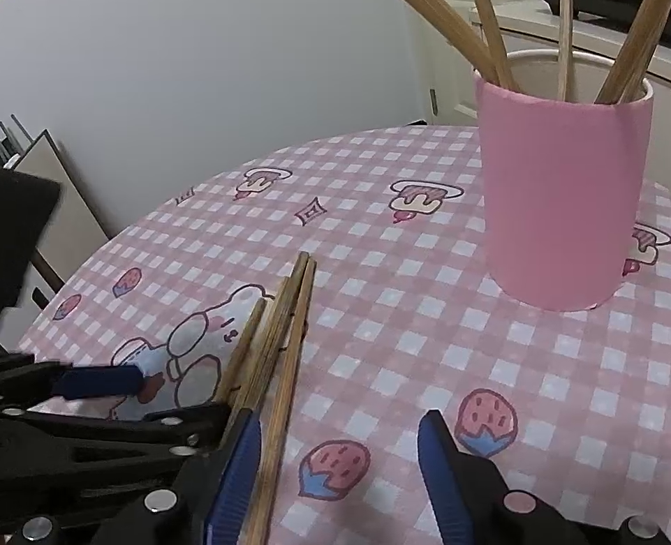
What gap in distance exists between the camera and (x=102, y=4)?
1.069 metres

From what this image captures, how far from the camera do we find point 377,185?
0.316 metres

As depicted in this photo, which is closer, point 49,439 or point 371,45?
point 49,439

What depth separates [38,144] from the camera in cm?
105.6

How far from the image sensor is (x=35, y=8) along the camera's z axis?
96.9 cm

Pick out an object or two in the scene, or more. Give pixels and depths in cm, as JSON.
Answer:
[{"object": "pink cup", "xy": [563, 193], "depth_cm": 15.2}]

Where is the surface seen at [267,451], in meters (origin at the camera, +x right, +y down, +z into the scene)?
(-0.030, 0.077, 0.175)

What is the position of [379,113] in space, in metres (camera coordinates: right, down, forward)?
(0.177, -0.651, 1.674)

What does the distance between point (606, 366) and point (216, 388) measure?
0.190 meters

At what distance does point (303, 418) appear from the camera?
186 millimetres

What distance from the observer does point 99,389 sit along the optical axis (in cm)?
20.0

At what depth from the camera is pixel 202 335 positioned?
0.243 meters

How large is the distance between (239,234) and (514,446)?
0.777 feet

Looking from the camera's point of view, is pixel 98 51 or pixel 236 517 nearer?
pixel 236 517

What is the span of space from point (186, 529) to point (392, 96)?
1774mm

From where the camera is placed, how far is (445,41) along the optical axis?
4.359ft

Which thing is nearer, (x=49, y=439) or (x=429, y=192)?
(x=49, y=439)

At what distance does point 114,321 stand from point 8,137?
1.402 metres
